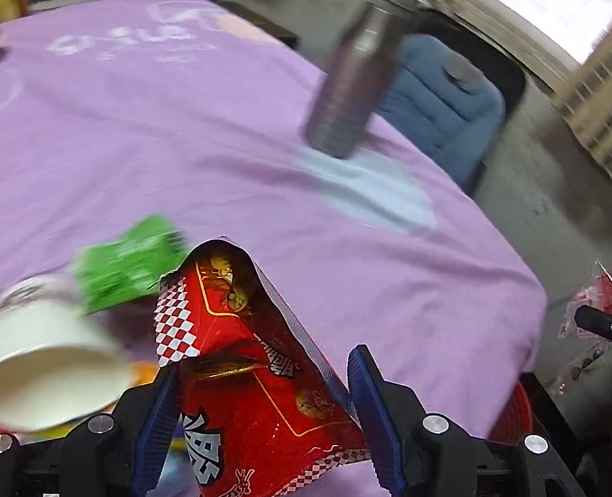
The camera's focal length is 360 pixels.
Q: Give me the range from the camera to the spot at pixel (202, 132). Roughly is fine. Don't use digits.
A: Three hundred fifty-seven millimetres
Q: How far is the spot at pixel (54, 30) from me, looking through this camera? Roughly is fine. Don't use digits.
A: Four hundred fourteen millimetres
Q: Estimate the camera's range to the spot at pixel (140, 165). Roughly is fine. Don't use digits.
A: Three hundred four millimetres
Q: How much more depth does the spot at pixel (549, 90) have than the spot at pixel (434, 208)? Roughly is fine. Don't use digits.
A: Three hundred ninety-nine millimetres
